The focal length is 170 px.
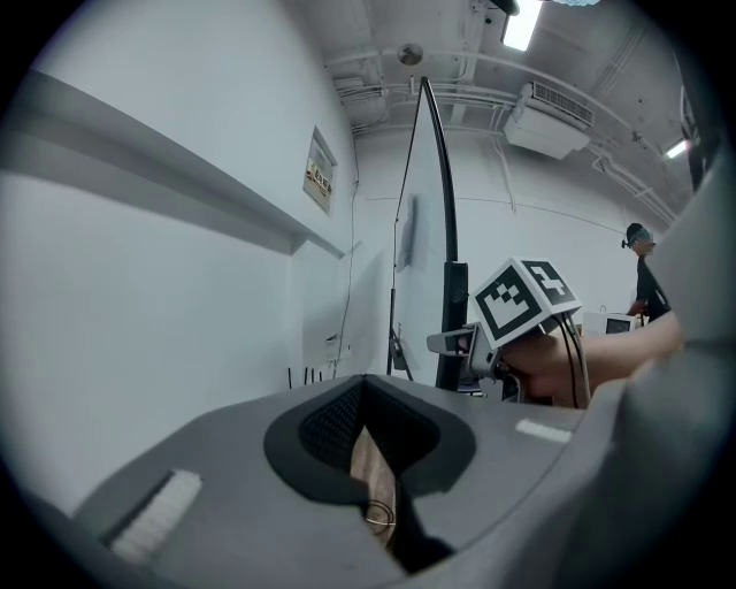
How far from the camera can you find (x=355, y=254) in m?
1.771

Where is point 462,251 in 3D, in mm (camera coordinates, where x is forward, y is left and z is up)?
(1658, -1008, 433)

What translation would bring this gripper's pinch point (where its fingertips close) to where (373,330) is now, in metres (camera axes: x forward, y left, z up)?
(1.611, -0.058, -0.331)

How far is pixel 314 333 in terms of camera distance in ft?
4.064

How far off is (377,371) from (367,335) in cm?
39.9

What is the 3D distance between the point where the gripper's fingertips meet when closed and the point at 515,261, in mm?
146

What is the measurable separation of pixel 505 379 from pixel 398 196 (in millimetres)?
2000

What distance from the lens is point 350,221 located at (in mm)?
1746

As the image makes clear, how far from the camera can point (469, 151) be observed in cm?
163.4

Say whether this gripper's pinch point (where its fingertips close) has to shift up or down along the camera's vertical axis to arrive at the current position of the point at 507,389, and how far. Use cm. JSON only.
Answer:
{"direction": "down", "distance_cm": 4.5}

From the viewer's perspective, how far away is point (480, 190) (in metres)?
1.625

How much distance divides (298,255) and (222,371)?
0.796m

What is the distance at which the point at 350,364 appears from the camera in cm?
173.7

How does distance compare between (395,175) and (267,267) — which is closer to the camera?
(267,267)

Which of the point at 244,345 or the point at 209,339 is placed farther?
the point at 244,345

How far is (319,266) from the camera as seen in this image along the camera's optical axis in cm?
129.9

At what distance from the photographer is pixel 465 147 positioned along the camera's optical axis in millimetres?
1642

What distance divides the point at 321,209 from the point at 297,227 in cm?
27.7

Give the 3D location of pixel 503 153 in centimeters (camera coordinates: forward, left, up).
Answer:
(149.7, -172.8, 176.5)

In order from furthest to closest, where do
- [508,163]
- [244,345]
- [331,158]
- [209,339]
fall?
[508,163] > [331,158] > [244,345] > [209,339]

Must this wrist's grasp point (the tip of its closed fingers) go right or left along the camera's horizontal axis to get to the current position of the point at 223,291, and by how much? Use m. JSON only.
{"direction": "left", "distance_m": 0.615}

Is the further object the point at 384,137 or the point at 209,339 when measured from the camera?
the point at 384,137

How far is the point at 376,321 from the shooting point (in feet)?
5.646

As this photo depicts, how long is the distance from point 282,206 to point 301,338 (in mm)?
795

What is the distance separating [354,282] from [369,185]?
1.130 meters

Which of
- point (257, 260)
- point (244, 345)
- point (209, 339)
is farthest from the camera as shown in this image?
point (257, 260)

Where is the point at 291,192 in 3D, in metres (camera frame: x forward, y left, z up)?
(0.794, 0.392, 0.523)
